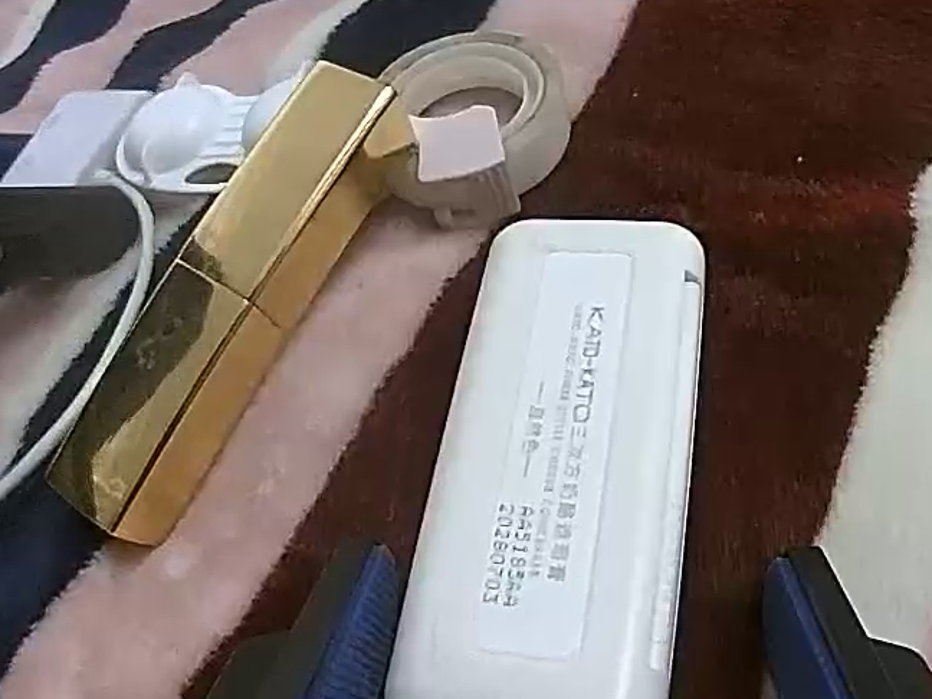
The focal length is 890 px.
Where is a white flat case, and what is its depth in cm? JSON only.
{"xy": [557, 483], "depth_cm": 11.6}
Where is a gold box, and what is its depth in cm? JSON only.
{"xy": [226, 311], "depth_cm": 13.6}
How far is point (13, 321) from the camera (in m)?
0.165
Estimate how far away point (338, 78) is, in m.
0.152
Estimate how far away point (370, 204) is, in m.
0.160
